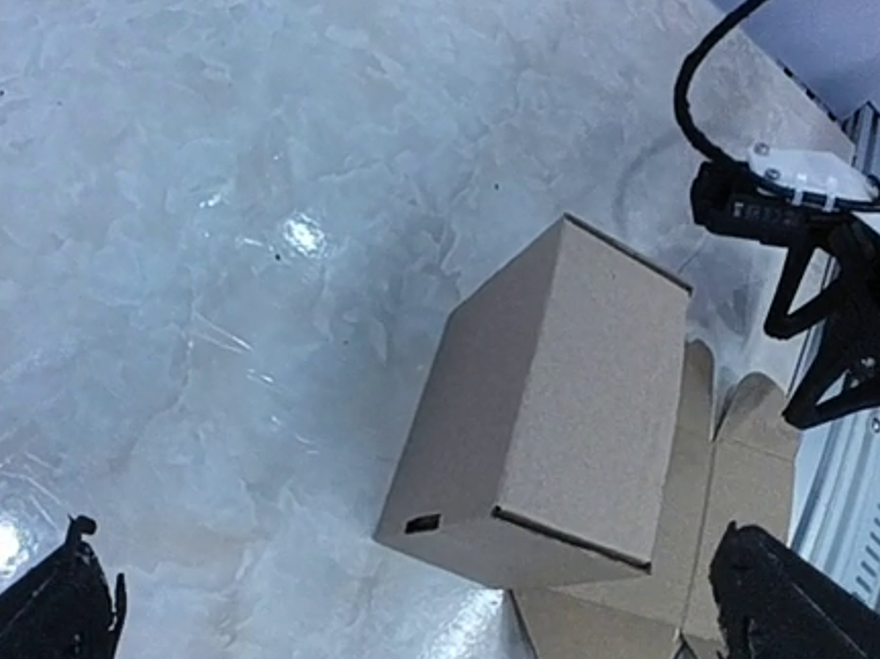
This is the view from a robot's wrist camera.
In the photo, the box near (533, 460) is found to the right of the gripper.
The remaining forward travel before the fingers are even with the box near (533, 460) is 3 inches.
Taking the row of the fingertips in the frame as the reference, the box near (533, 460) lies above it.
